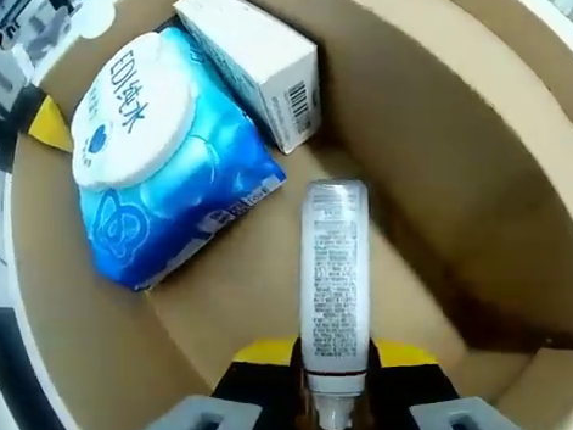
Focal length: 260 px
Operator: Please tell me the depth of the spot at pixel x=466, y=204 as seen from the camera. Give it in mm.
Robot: 69 mm.
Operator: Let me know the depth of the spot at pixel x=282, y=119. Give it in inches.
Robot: 4.3 in.
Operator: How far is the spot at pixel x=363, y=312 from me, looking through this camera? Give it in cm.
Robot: 9.3 cm.
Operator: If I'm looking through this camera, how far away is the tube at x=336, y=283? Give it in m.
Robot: 0.096 m.
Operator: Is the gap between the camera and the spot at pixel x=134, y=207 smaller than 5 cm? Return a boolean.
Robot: False
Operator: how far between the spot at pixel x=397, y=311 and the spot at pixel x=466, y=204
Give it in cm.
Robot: 6.9 cm.
